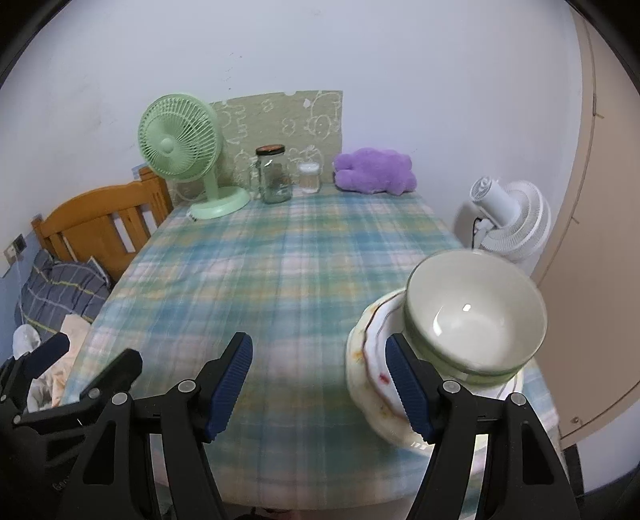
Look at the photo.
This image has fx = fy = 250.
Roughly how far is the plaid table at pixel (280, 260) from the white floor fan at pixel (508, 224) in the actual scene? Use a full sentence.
Measured in 3D, the distance from the plaid table at pixel (280, 260) to the white floor fan at pixel (508, 224) is 653 mm.
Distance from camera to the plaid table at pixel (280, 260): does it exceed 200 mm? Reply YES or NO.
YES
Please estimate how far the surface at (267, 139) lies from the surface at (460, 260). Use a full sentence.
The distance separating the surface at (267, 139) and the surface at (460, 260) is roughly 599 mm.
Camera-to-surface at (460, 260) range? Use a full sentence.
By my estimate, the surface at (460, 260) is 200 mm from the camera.
